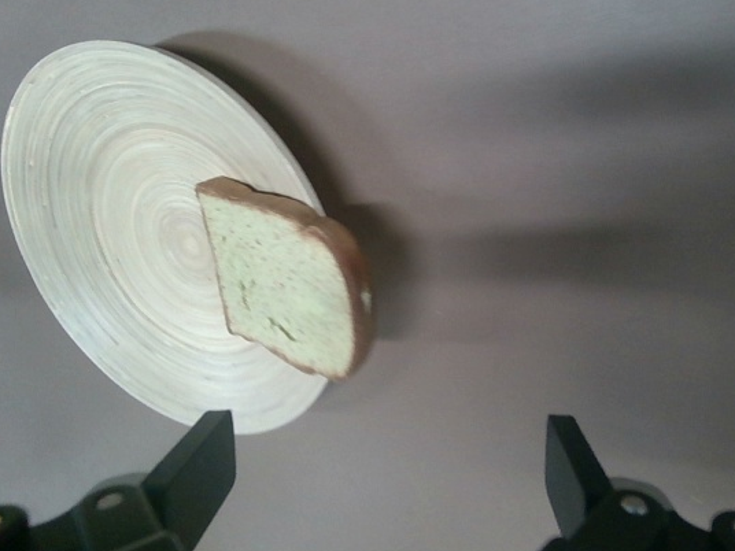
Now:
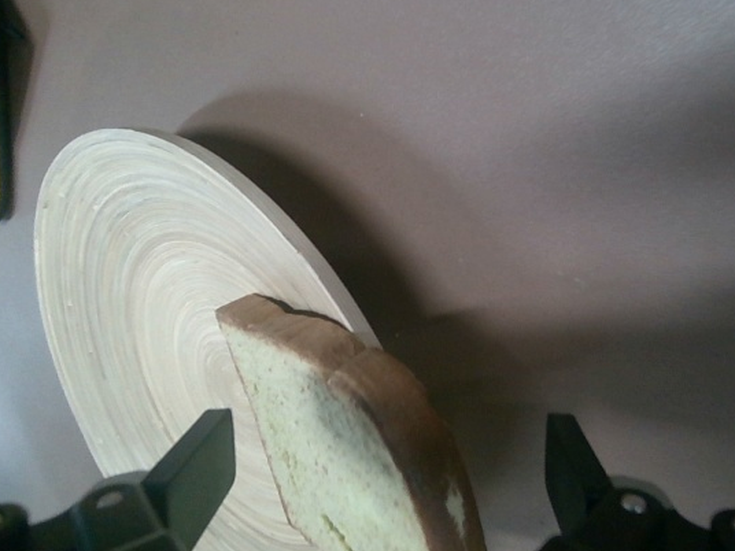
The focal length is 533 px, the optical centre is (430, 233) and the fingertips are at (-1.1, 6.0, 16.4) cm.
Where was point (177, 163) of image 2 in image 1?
[182, 77]
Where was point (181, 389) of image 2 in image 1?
[132, 241]
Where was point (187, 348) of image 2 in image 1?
[144, 210]
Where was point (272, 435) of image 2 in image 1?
[231, 270]
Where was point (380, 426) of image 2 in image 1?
[334, 255]
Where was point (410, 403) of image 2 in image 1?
[350, 246]
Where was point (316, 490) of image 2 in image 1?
[269, 300]
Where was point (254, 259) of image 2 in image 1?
[231, 153]
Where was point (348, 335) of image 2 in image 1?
[310, 208]
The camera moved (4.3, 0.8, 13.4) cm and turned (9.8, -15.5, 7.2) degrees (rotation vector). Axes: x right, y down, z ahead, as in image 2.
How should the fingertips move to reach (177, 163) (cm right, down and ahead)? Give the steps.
In image 1: (182, 77)
Lens distortion: small
Corrected for the turn = (182, 77) rotated by (-9.8, 15.5, -7.2) degrees = (336, 201)
Disparity in x = 336 - 177 = 159 px
Pixels from centre = 336 - 430 = -94 px
Depth = (focal length * move right - pixels from centre * move ahead) / disparity = (533 * 4.3 - (-94) * 13.4) / 159 = (2291.9 - (-1259.6)) / 159 = 3551.5 / 159 = 22.3 cm
Right of the camera = (x - centre x) * depth / focal length = (177 - 430) * 22.3 / 533 = -10.6 cm
Down from the camera = (y - centre y) * depth / focal length = (163 - 233) * 22.3 / 533 = -2.9 cm
From the fingertips = (right, down, depth) - fingertips = (-10.6, -2.9, 22.3) - (-1.1, 6.0, 16.4) = (-9.5, -8.9, 5.9) cm
Would closing now pinch that exact spot? no
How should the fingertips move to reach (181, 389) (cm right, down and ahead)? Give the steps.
In image 1: (132, 241)
Lens distortion: small
Corrected for the turn = (132, 241) rotated by (-9.8, 15.5, -7.2) degrees = (304, 354)
Disparity in x = 304 - 181 = 123 px
Pixels from centre = 304 - 430 = -126 px
Depth = (focal length * move right - pixels from centre * move ahead) / disparity = (533 * 4.3 - (-126) * 13.4) / 123 = (2291.9 - (-1688.4)) / 123 = 3980.3 / 123 = 32.4 cm
Right of the camera ≈ -15.3 cm
Down from the camera ≈ 9.6 cm
From the fingertips = (right, down, depth) - fingertips = (-15.3, 9.6, 32.4) - (-1.1, 6.0, 16.4) = (-14.2, 3.6, 16.0) cm
Would closing now pinch that exact spot? no
